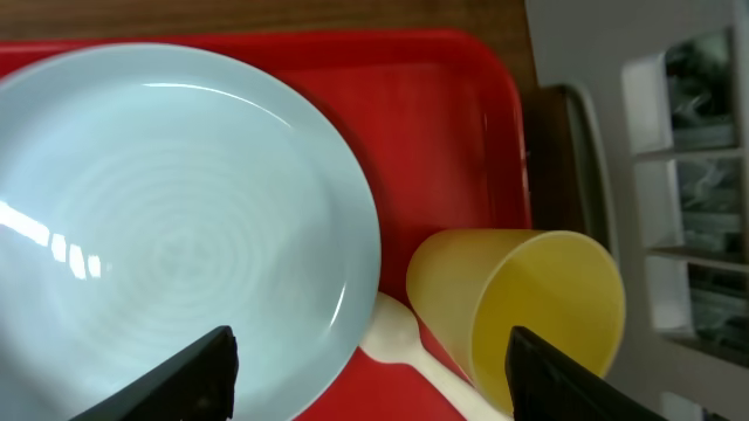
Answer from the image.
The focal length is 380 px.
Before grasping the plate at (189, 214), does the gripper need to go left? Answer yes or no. Yes
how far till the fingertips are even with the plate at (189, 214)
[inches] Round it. 4 inches
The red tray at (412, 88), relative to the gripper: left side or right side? Right
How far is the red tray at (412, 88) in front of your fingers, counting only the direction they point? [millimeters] 157 millimeters
